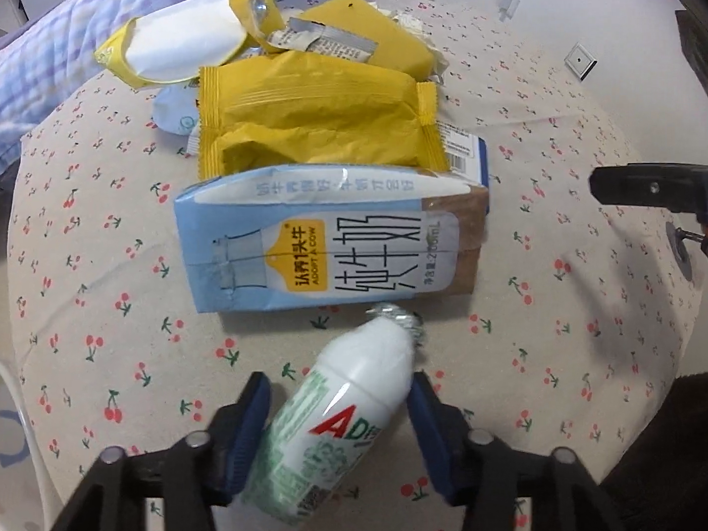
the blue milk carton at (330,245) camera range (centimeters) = 10.9
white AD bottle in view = yep
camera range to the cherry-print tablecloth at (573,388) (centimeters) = 13.6
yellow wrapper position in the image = (316,116)
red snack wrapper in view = nope
